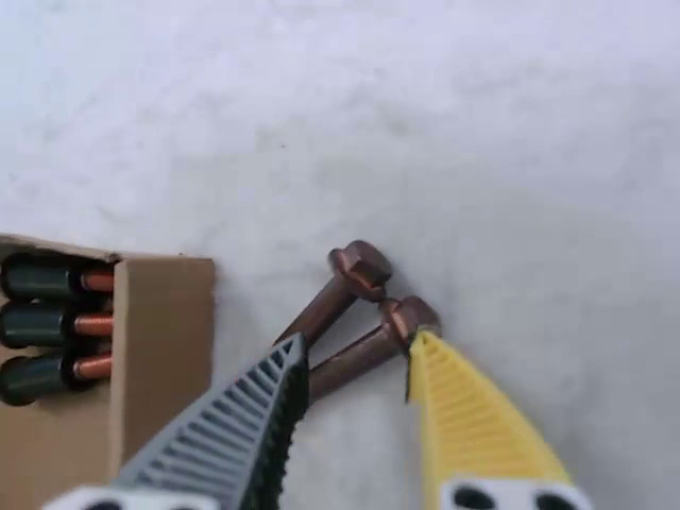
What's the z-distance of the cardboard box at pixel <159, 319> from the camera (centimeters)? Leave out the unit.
15.1
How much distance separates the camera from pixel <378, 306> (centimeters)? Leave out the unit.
14.6
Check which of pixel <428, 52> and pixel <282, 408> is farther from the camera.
pixel <428, 52>
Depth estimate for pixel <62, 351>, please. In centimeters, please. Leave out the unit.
19.1
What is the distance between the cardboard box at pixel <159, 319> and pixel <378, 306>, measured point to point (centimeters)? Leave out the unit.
6.9
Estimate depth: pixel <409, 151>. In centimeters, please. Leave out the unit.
14.4
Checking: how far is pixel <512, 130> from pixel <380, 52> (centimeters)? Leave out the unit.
4.7
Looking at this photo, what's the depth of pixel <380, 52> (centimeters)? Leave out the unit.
14.6
